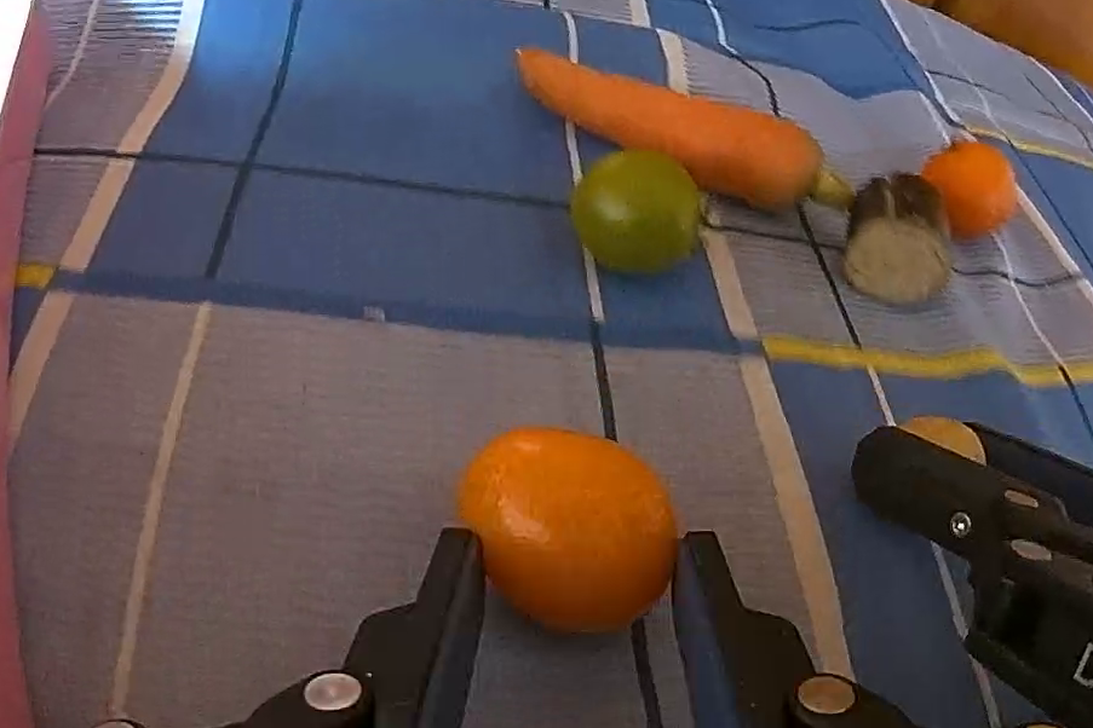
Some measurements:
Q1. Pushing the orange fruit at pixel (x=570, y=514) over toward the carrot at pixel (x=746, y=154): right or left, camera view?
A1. right

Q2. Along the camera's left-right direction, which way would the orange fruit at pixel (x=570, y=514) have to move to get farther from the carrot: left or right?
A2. left

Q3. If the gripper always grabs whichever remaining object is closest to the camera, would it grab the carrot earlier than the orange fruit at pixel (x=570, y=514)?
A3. no

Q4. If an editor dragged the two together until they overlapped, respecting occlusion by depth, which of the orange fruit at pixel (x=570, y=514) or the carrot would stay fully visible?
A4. the orange fruit

